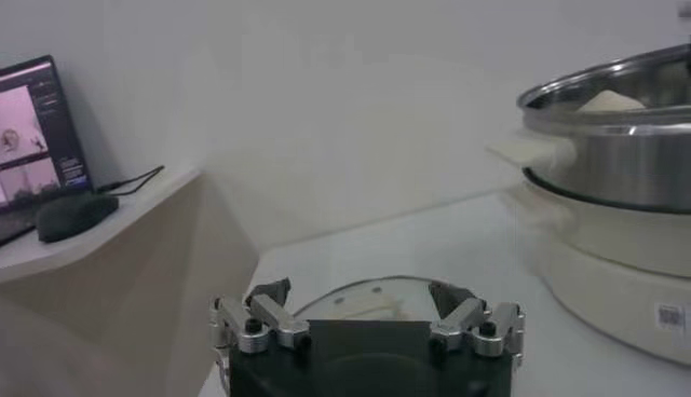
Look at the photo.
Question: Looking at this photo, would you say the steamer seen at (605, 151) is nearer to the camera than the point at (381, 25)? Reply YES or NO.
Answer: YES

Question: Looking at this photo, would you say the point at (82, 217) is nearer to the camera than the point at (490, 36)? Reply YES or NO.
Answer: YES

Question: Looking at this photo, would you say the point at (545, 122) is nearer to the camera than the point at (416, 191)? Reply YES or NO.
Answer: YES

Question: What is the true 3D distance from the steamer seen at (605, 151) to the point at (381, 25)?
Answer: It's about 436 millimeters.

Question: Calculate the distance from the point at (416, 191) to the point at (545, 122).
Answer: It comes to 390 millimeters.

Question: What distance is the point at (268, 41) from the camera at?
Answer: Depth: 600 millimeters.

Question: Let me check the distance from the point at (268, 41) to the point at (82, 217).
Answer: 386 millimeters or so.

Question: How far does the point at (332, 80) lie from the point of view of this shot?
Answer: Somewhere near 620 millimeters.

